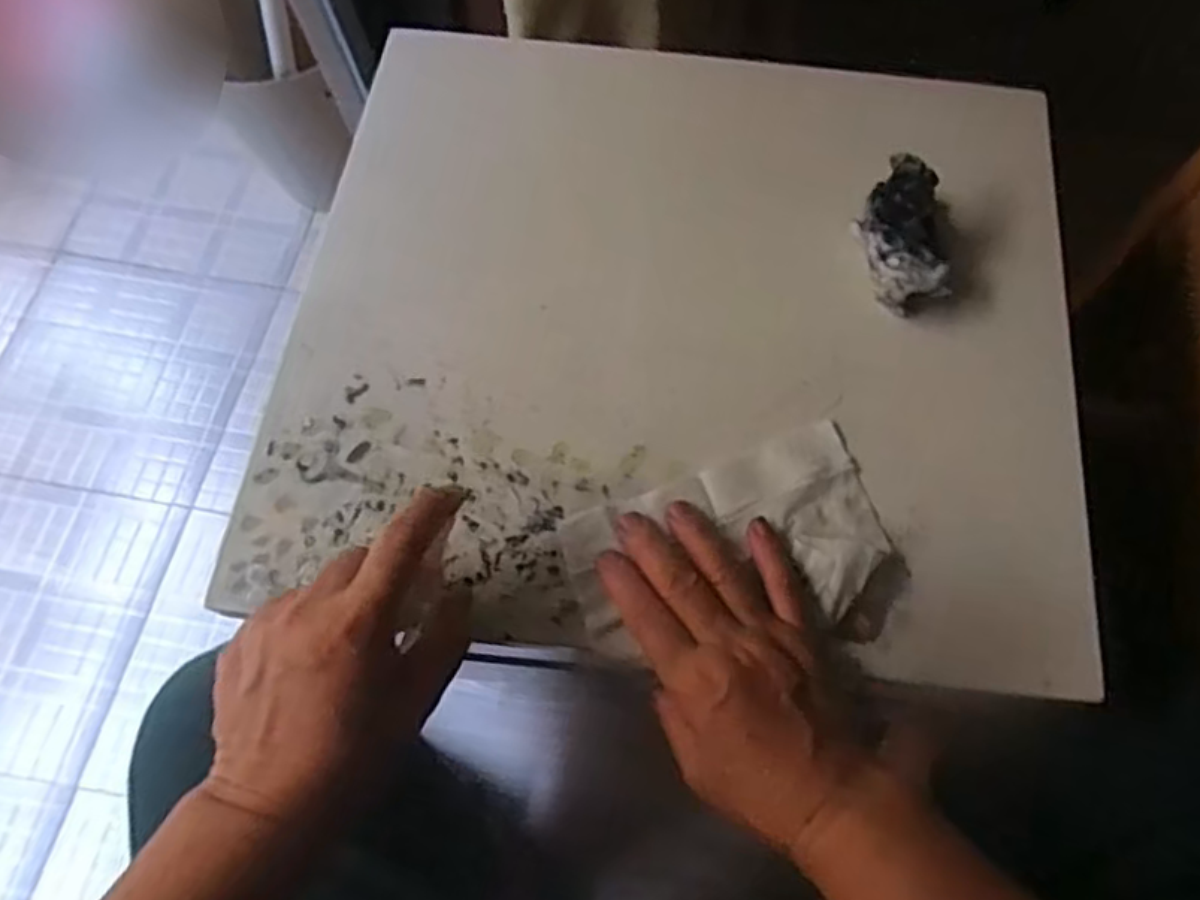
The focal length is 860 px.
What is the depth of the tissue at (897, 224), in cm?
48.1
